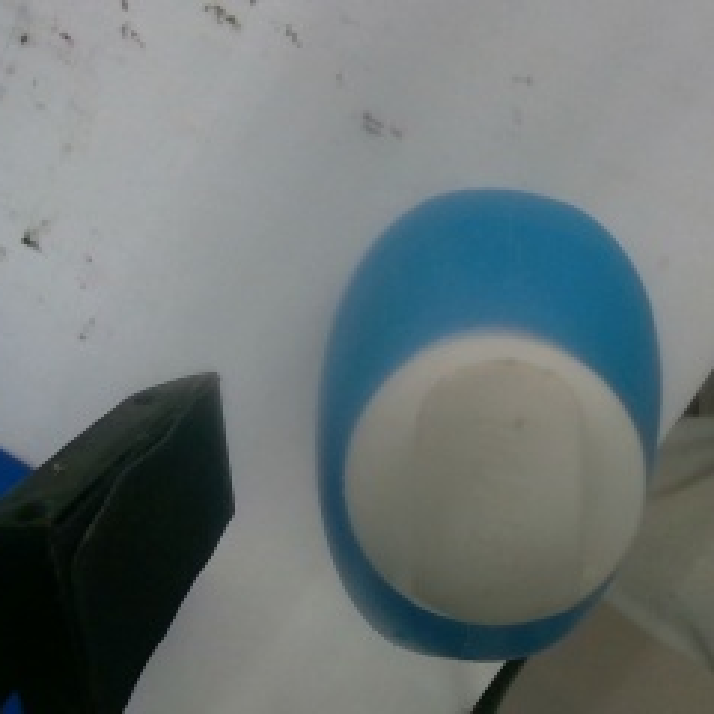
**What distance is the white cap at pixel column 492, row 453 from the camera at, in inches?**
2.6in

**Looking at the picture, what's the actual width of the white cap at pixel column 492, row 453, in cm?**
3.3cm

